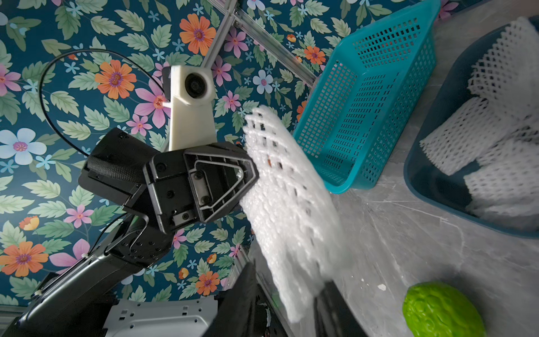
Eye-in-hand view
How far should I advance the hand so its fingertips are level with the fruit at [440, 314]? Estimated 5.5cm.
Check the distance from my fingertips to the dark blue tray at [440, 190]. 31.6cm from the fingertips.
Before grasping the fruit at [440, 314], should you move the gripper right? yep
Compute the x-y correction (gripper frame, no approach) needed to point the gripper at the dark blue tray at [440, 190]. Move 24.7cm right and 7.5cm down.
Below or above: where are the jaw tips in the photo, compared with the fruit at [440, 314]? The jaw tips appear above the fruit at [440, 314] in the photo.
